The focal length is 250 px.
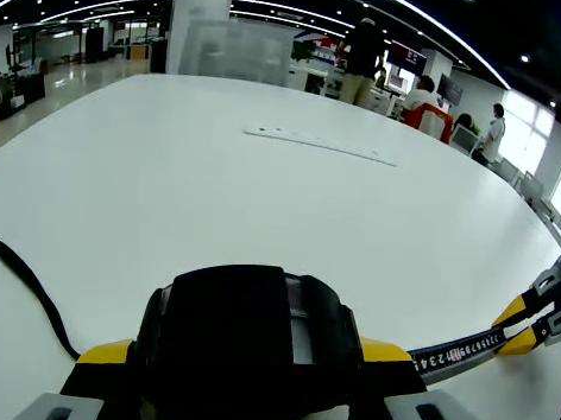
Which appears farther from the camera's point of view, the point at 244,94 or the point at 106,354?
the point at 244,94

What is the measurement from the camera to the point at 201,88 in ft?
2.076

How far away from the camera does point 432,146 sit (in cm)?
78.8

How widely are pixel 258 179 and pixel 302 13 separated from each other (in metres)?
6.332

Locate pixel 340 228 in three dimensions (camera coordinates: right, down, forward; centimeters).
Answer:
(6.1, 1.8, 24.9)

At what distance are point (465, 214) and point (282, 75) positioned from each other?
88.9cm

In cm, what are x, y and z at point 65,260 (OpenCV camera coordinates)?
(-16.2, 3.7, 13.7)

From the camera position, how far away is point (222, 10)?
13.673 ft

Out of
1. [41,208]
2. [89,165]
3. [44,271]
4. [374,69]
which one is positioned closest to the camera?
[44,271]

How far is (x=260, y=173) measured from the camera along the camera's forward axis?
297 mm

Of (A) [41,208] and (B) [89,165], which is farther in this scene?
(B) [89,165]

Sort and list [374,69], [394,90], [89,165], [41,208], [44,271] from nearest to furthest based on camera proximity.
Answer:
[44,271], [41,208], [89,165], [374,69], [394,90]

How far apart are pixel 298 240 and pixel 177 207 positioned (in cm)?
11.4

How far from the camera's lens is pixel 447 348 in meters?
0.148

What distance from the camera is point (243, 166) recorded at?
0.302 m

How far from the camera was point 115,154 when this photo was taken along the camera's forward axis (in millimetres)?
266

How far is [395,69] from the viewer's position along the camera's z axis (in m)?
3.910

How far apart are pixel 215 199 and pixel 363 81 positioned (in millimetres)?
3559

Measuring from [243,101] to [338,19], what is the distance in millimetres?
6111

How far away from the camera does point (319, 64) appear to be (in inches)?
162.57

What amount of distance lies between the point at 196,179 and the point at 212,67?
90.3 centimetres

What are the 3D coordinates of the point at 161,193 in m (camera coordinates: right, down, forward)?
(-0.116, -0.017, 0.227)
